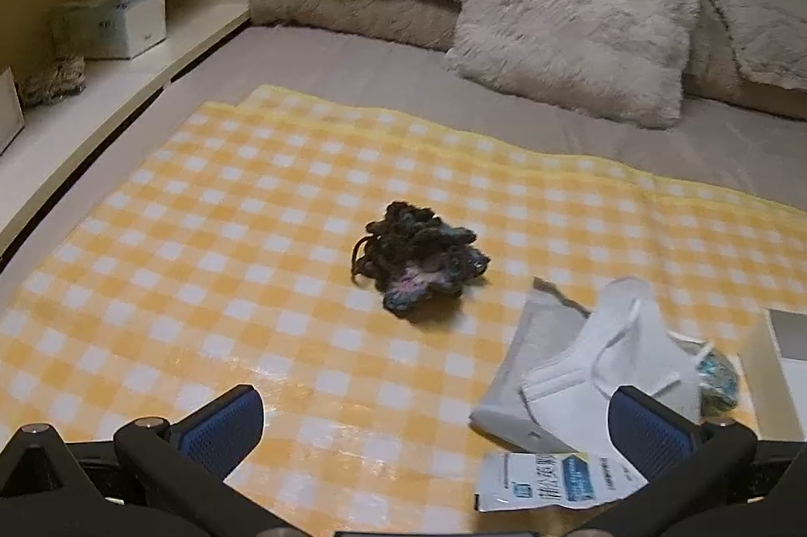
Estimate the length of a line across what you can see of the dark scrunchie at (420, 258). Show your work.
True span ≈ 7.1 cm
Edges: (381, 295), (450, 225)
Apparent span = √((450 - 381)² + (295 - 225)²) = 98 px
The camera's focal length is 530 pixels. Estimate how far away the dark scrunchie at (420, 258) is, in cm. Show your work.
Depth = focal length · true span / apparent span = 530 · 7.1 / 98 = 38.4 cm
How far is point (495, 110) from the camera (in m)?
0.666
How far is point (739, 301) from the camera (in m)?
0.434
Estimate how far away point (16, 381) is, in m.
0.249
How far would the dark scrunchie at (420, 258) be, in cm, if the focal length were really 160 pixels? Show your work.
Depth = focal length · true span / apparent span = 160 · 7.1 / 98 = 11.6 cm
